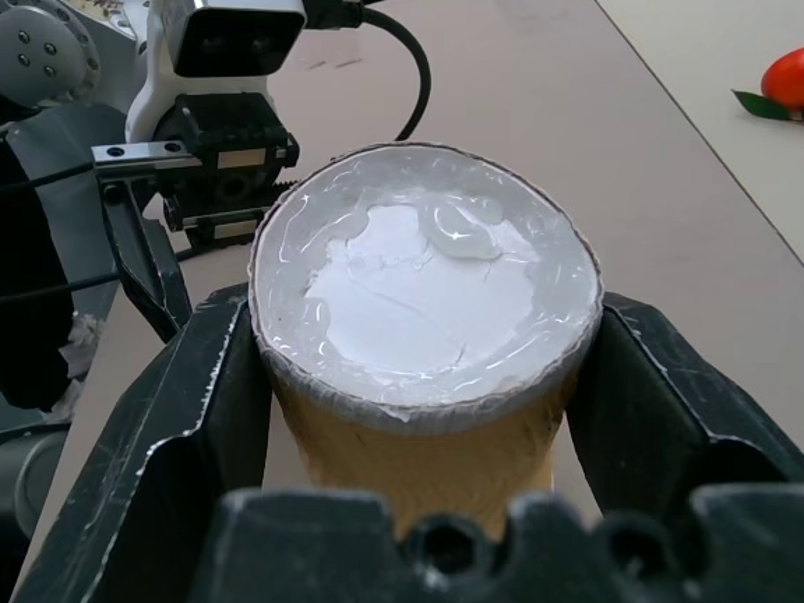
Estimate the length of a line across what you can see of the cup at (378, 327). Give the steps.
Actual size ≈ 5.1 cm
Edge pixels: (250, 289), (572, 386)
Size in the image = √((572 − 250)² + (386 − 289)²) = 336 px
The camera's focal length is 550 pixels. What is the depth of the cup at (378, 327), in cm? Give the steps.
Distance from the camera = focal length × actual size ÷ size in the image = 550 × 5.1 ÷ 336 = 8.3 cm
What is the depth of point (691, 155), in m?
0.369
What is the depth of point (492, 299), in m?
0.085
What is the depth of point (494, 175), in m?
0.103
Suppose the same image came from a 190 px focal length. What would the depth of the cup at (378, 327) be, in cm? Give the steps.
Distance from the camera = focal length × actual size ÷ size in the image = 190 × 5.1 ÷ 336 = 2.9 cm
